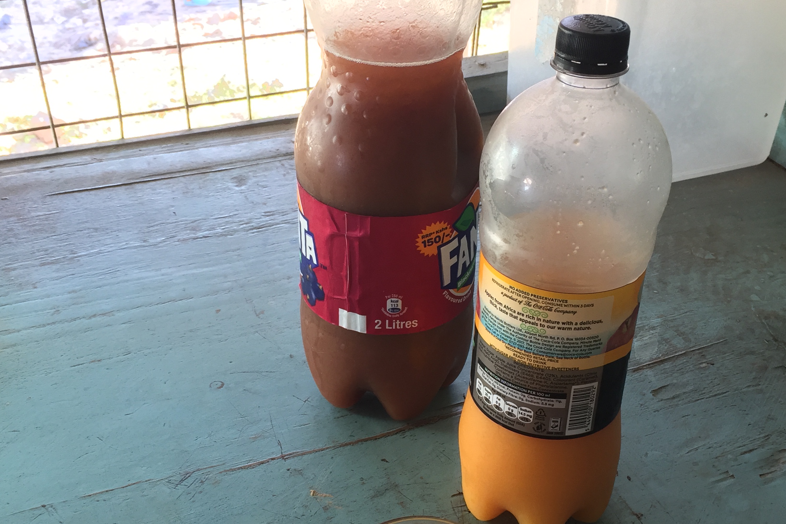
the large plastic bottle @ (389, 126) depth (from camera): 613 millimeters
measured depth of the brown juice in bottle @ (387, 178): 615 millimeters
the small plastic bottle @ (562, 282) depth from viewpoint: 577 millimeters
relative depth pixel (192, 372) wrt the black bottle cap @ (592, 45): 224 millimeters
